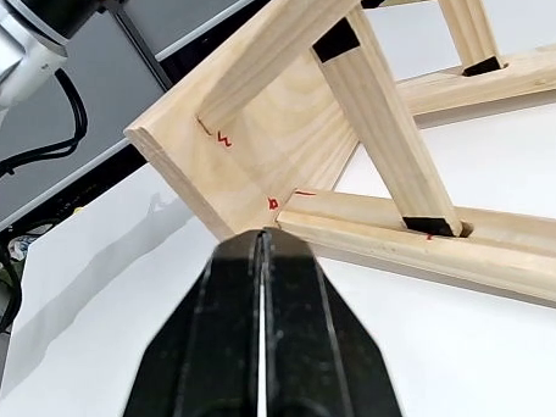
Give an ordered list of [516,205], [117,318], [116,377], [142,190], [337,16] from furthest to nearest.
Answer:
[142,190]
[117,318]
[116,377]
[516,205]
[337,16]

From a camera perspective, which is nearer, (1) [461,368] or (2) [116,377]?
(1) [461,368]

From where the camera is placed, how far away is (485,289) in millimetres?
197

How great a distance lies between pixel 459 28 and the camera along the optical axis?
272 mm

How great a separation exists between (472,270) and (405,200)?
0.047 meters

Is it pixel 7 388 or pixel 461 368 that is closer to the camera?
pixel 461 368

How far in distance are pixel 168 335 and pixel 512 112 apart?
0.317m

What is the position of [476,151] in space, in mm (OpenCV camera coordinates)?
(144, -41, 278)

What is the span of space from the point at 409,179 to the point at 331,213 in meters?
0.071

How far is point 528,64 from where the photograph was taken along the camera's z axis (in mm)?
277

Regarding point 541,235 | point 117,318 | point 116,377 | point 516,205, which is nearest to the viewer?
point 541,235

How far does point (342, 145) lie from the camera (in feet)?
1.087

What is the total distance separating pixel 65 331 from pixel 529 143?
421 millimetres

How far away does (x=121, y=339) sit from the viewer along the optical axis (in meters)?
0.303

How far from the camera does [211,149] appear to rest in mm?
243

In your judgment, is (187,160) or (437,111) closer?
(187,160)

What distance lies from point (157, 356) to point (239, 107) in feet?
0.579

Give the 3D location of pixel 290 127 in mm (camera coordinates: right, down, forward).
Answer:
(10, -63, 291)

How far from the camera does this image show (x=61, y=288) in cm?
41.8

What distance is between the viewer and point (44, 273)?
1.536 ft

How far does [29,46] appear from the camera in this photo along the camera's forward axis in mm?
230

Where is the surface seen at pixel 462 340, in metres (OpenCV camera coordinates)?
(0.090, 0.065, 0.184)

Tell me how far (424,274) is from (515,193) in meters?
0.078
